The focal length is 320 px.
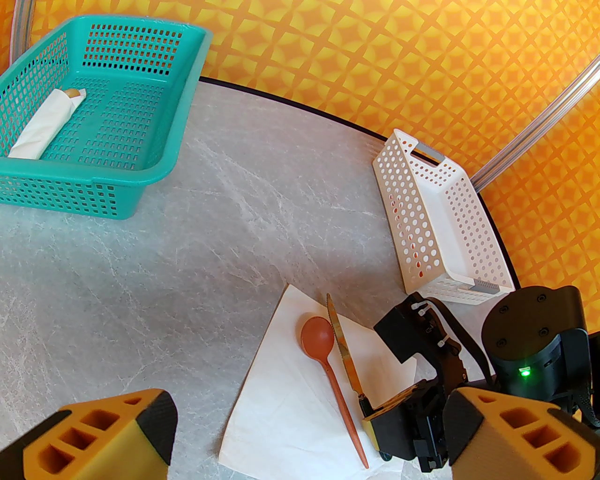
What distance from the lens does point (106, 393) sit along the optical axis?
0.649 ft

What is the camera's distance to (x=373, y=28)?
17.27 inches

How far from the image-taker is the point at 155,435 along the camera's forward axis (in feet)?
0.24

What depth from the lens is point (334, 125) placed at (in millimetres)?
576

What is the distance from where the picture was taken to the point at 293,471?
0.764ft

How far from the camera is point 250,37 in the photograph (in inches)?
17.10

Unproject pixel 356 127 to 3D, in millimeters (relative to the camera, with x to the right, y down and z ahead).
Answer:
(115, -263, 629)

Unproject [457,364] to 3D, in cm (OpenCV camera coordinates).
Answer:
(13.0, 9.6, 22.7)

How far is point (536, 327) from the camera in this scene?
0.431 ft

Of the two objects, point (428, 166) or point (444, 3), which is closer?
point (444, 3)

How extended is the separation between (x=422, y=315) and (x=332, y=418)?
0.456 ft

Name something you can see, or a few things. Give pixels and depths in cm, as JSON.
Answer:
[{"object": "knife", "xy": [340, 342], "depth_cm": 32.5}, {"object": "white paper napkin", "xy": [281, 412], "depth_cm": 26.1}, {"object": "reddish-brown spoon", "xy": [318, 335], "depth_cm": 30.3}]

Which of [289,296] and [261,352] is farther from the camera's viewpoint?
[289,296]

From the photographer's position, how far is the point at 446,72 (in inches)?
20.42

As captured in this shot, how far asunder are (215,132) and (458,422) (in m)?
0.44

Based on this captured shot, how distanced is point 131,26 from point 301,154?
360mm

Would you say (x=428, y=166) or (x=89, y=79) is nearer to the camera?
(x=89, y=79)

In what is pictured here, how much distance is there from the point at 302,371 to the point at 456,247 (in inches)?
16.24
